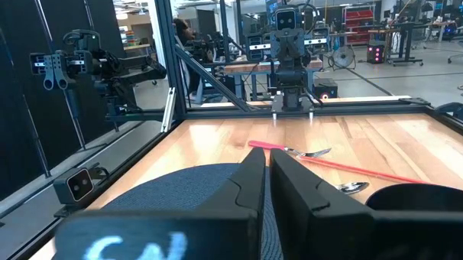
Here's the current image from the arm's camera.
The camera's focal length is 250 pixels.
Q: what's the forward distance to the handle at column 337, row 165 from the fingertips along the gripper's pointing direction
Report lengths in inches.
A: 13.5 in
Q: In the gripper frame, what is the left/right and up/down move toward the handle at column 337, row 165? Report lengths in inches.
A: right 7.0 in and down 8.1 in
